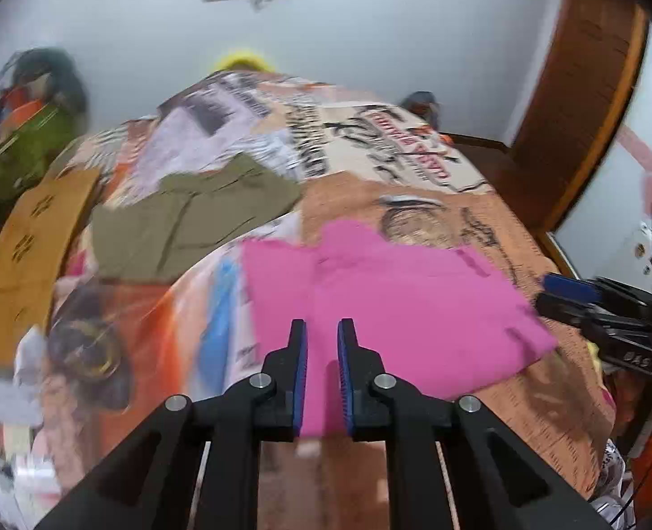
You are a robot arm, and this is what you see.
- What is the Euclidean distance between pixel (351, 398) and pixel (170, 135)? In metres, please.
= 0.624
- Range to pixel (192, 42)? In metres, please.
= 0.893
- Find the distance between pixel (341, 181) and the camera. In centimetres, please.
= 36.4
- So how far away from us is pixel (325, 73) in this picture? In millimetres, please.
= 1240
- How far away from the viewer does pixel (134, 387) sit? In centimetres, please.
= 21.1
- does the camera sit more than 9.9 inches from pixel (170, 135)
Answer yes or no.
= Yes.
